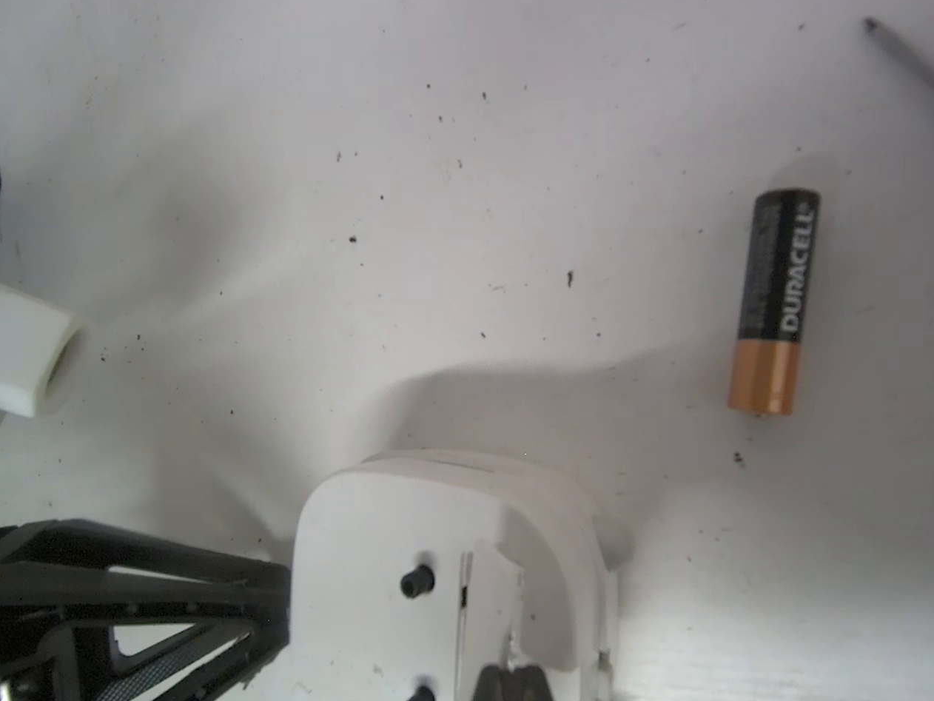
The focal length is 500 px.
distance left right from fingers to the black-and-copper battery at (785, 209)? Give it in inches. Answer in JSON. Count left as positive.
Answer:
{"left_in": -2.5}
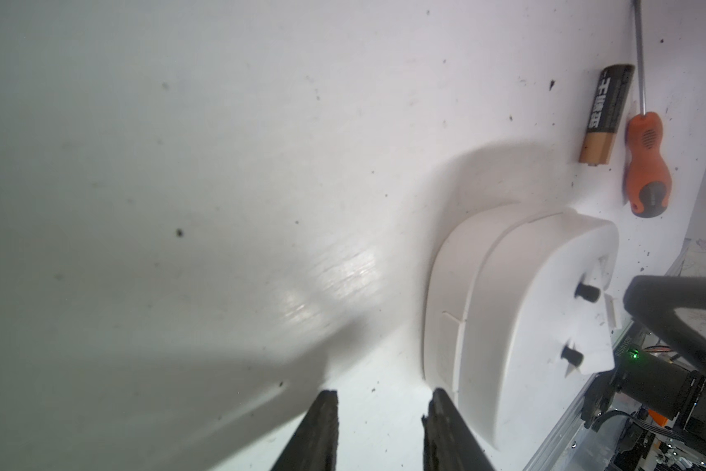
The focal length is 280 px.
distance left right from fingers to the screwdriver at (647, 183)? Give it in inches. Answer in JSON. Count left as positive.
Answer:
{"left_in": -7.8}
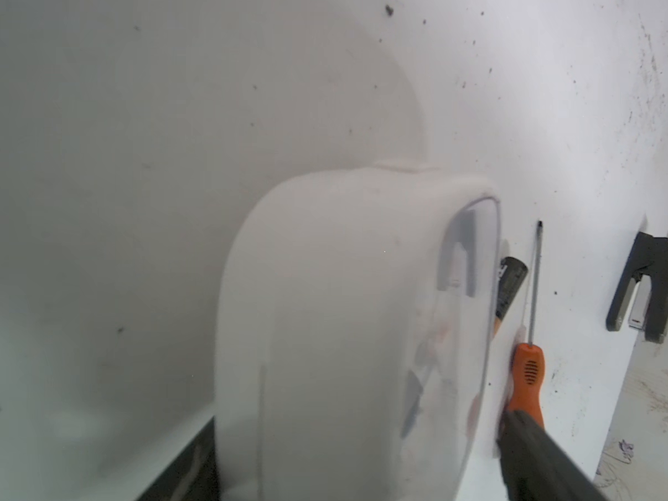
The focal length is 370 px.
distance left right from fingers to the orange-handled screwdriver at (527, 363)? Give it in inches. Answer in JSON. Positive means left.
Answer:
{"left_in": -3.9}
